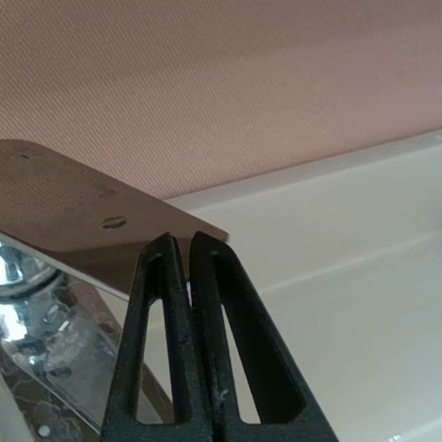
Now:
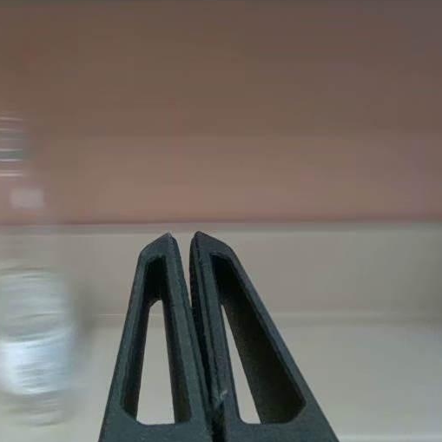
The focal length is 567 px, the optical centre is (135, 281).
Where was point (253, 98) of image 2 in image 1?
out of view
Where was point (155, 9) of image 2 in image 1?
out of view
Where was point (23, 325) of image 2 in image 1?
out of view
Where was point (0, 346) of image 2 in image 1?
out of view
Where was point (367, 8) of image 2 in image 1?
out of view
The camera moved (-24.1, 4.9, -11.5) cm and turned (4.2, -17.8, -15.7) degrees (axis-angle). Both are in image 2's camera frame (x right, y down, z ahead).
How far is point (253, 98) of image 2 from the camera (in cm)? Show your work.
In image 1: out of view, so can't triangulate
Depth by eye: about 38.6 cm
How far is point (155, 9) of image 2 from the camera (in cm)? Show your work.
In image 1: out of view, so can't triangulate
Depth by eye: about 35.7 cm
